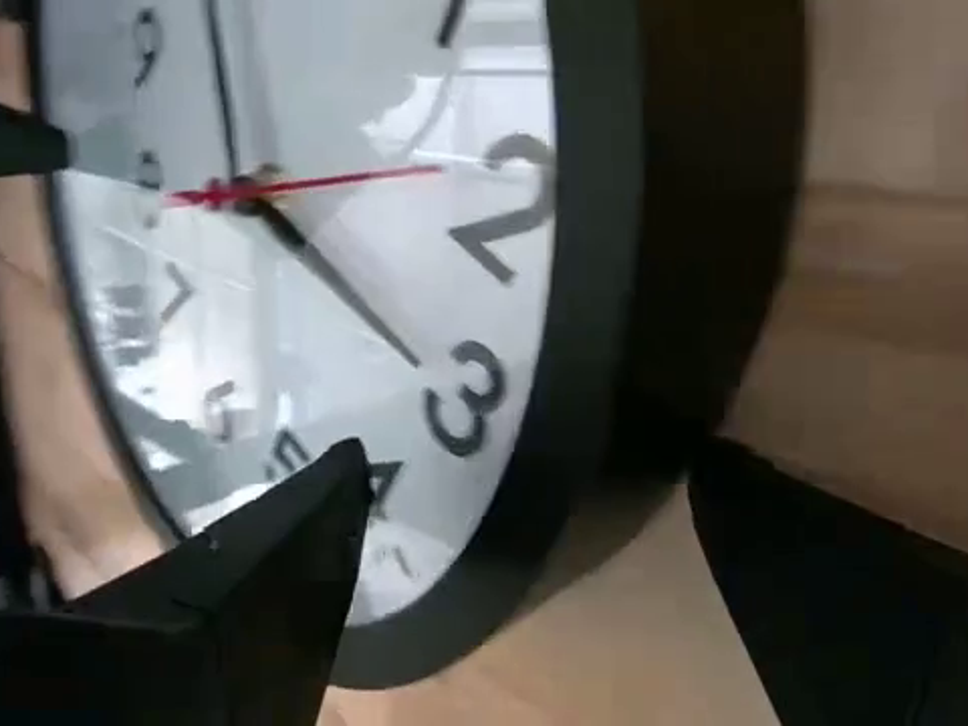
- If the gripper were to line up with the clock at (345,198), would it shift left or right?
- My answer: left.
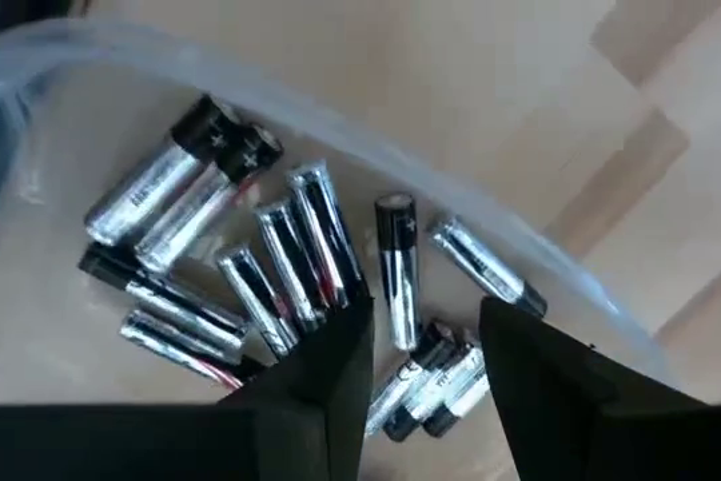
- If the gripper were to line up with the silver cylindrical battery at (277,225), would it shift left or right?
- My answer: left.
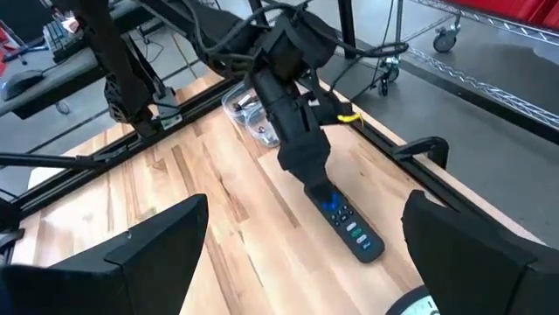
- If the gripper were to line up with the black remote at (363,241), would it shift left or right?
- My answer: right.
